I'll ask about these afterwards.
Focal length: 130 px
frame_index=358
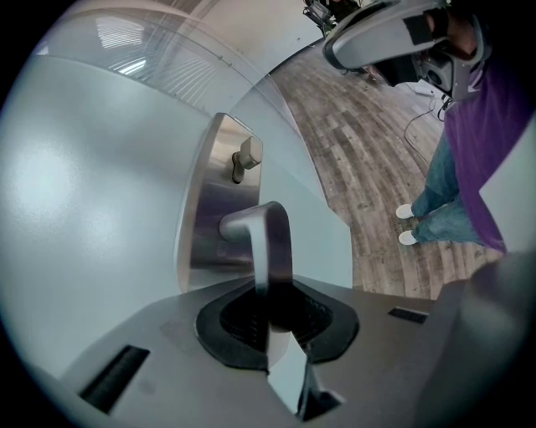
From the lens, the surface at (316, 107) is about 1044 millimeters away.
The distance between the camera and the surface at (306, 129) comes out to 1014 millimeters.
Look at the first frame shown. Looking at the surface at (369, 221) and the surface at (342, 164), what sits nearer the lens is the surface at (369, 221).
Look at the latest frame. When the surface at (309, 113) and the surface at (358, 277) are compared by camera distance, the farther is the surface at (309, 113).
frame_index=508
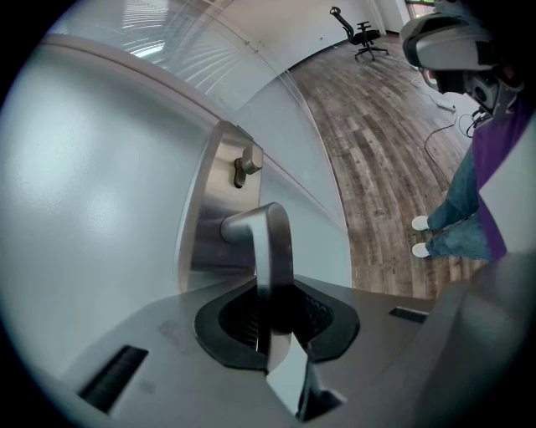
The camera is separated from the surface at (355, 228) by 537 millimeters.
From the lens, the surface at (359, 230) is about 519 millimeters away.
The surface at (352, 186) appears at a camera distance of 621 millimeters.
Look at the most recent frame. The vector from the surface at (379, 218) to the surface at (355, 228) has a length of 124 millimeters.
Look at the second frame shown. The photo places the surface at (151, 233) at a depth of 86 millimeters.
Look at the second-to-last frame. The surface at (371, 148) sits 582 millimeters from the camera.
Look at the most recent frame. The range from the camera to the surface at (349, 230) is 557 millimeters.
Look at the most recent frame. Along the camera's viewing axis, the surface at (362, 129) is 702 millimeters out.
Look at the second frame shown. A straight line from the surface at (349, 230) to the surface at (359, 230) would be 49 millimeters long.
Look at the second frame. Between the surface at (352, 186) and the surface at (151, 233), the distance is 797 millimeters.
